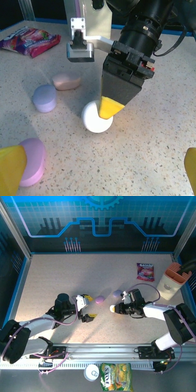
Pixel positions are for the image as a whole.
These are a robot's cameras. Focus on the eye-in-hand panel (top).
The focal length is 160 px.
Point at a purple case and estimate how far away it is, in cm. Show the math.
Position in the image: (32, 161)
Edges: (32, 184), (32, 138)
Span in pixels = 184 - 138 = 46 px
True span ≈ 5.9 cm
Depth = focal length · true span / span in pixels = 160 · 5.9 / 46 = 20.5 cm
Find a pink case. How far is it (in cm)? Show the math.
Position in the image: (66, 82)
Edges: (53, 83), (81, 78)
Span in pixels = √((81 - 53)² + (83 - 78)²) = 28 px
True span ≈ 5.8 cm
Depth = focal length · true span / span in pixels = 160 · 5.8 / 28 = 33.1 cm
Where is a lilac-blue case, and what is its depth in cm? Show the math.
Position in the image: (45, 98)
Edges: (32, 98), (56, 98)
Span in pixels = 56 - 32 = 24 px
True span ≈ 4.2 cm
Depth = focal length · true span / span in pixels = 160 · 4.2 / 24 = 28.0 cm
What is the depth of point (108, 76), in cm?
21.4
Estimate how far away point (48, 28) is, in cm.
62.7
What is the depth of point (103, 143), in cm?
24.4
